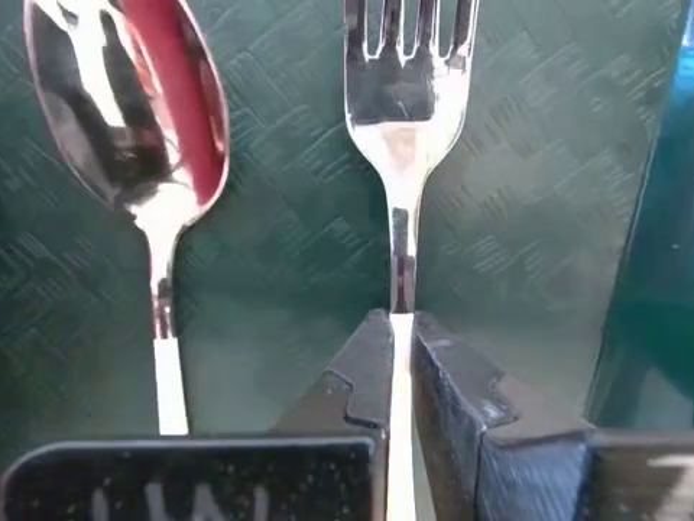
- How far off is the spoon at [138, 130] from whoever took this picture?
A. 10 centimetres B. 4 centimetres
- A
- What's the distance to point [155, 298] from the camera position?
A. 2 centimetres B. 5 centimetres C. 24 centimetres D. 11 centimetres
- D
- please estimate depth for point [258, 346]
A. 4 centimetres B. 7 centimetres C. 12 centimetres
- C
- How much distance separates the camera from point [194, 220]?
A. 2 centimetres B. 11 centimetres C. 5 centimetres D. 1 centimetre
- B
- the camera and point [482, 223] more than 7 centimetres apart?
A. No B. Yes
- B
